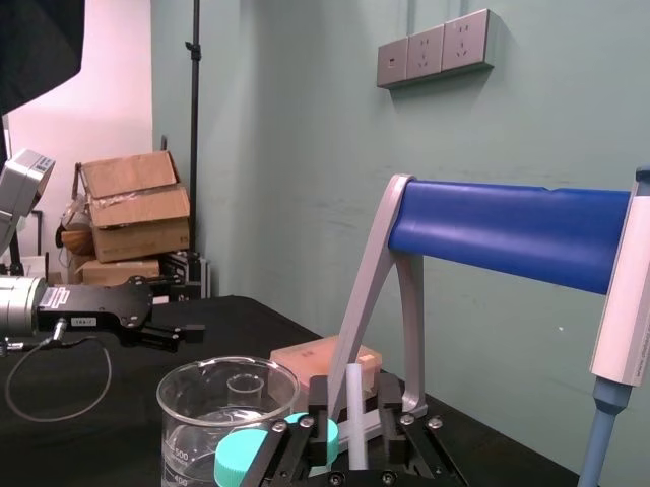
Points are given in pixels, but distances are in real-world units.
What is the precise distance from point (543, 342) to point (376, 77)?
0.67 metres

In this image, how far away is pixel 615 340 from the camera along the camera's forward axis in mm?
210

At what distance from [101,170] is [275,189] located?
2.845 ft

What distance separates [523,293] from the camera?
0.69 m

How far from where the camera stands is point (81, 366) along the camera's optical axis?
52.1 cm

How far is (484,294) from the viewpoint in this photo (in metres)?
0.75

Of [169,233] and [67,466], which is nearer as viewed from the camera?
[67,466]

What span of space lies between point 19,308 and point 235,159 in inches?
49.47

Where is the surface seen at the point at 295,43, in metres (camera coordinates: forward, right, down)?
(1.178, -0.101, -0.614)

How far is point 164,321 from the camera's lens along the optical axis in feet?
2.31

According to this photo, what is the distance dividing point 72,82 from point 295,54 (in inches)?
67.34

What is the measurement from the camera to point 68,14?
1088 millimetres

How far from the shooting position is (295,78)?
46.82 inches

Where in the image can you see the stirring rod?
(356,407)

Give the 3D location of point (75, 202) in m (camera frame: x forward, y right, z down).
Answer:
(1.785, -1.140, -0.215)

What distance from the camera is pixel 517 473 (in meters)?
0.38

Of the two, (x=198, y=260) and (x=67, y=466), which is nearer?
(x=67, y=466)

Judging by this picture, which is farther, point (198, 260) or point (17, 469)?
point (198, 260)
